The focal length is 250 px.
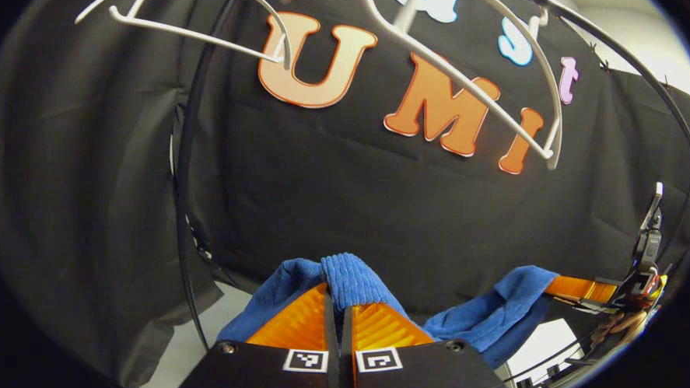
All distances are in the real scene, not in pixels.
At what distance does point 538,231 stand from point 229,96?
59.94 inches

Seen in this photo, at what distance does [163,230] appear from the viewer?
0.676 m

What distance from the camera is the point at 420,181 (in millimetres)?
777

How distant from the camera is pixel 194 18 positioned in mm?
445

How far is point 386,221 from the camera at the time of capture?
0.846 m

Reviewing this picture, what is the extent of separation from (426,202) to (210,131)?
766mm

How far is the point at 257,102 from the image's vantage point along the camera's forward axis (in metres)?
0.647

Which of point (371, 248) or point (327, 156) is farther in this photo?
point (371, 248)

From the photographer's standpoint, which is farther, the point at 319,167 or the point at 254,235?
the point at 254,235

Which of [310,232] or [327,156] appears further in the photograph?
[310,232]

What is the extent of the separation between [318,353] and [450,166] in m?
0.787

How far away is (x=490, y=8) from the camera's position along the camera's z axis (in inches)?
20.04

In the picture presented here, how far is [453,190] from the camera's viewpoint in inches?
31.63

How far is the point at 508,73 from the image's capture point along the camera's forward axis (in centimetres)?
63.0

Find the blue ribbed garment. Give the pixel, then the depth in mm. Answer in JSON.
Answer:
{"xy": [356, 274], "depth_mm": 143}

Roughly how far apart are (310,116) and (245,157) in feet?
0.849

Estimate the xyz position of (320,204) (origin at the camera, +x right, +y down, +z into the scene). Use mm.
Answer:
(-79, 41, 810)

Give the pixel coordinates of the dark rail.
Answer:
(621,50)

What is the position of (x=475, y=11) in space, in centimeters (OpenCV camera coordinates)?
(44.8, -66.6, 51.7)
